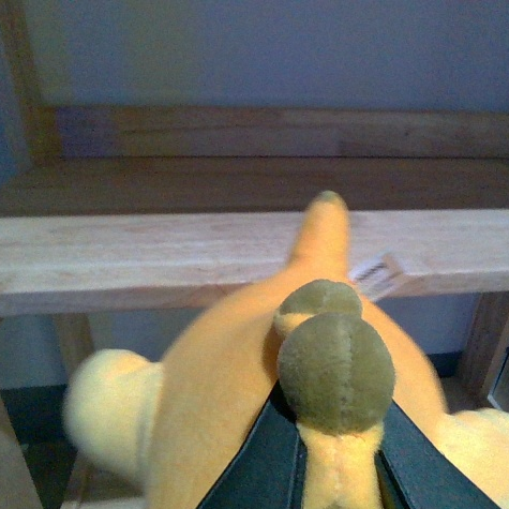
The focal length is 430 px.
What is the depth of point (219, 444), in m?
0.10
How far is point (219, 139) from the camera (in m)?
0.51
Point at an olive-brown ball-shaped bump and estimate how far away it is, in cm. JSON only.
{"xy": [337, 372], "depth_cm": 6.8}
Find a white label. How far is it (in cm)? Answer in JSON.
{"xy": [374, 275], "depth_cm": 27.3}
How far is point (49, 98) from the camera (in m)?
0.48
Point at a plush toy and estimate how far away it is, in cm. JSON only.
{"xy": [165, 423], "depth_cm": 12.3}
